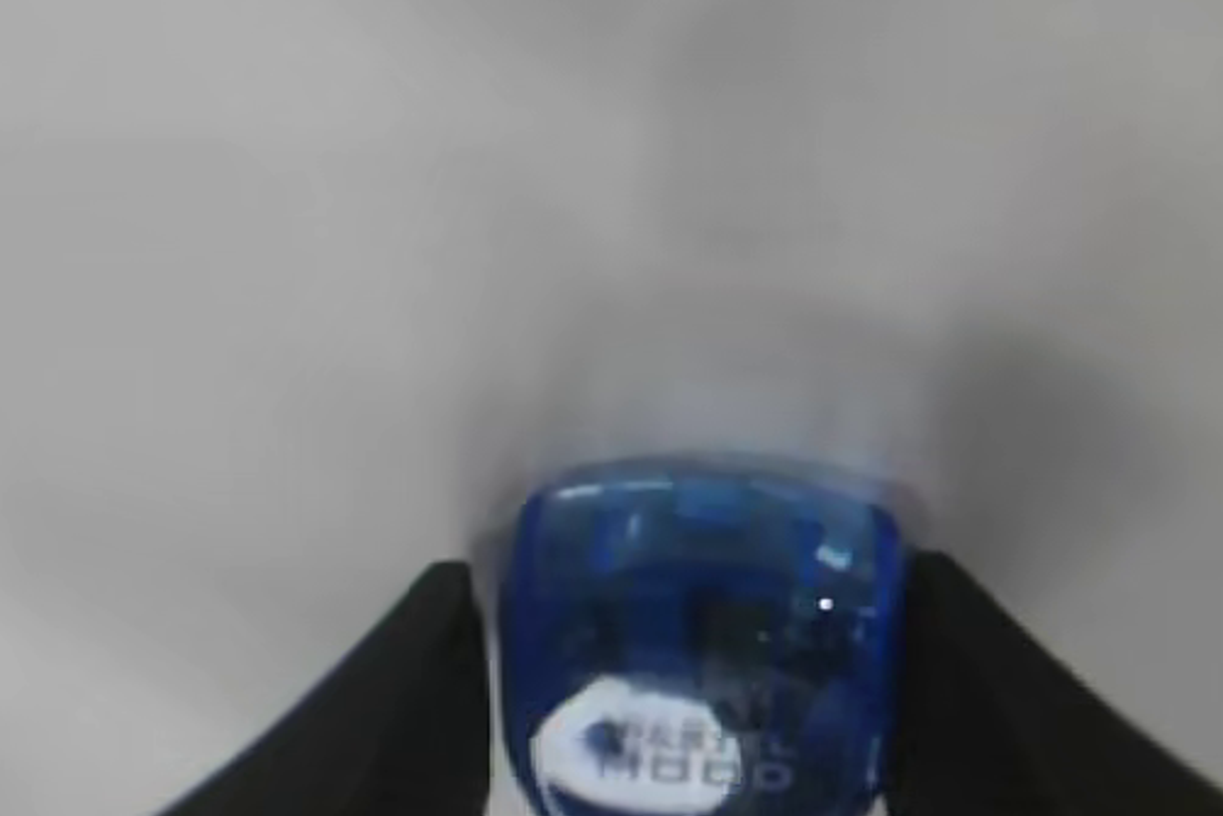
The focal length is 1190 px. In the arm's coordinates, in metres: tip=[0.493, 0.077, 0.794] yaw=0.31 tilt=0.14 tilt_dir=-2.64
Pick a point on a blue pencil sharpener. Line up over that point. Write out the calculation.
Blue pencil sharpener: at (695, 683)
Going straight down, the gripper lands at: (676, 591)
Error right in the image ≈ 0.004 m
Error up in the image ≈ 0.003 m
Image right, in the arm's axes = (cos(yaw), sin(yaw)) = (cos(0.31), sin(0.31)) = (0.952, 0.305)
Image up, in the arm's axes = (-sin(yaw), cos(yaw)) = (-0.305, 0.952)
Move = error right * image right + error up * image up = 0.004 * (0.952, 0.305) + 0.003 * (-0.305, 0.952) = (0.003, 0.004) m
Target = tip + move = (0.493, 0.077) + (0.003, 0.004) = (0.496, 0.081) m
Distance to move = sqrt(0.003^2 + 0.004^2) = 0.005 m
Lined up before moving (within 0.02 m)? 0.005 < 0.02, so yes
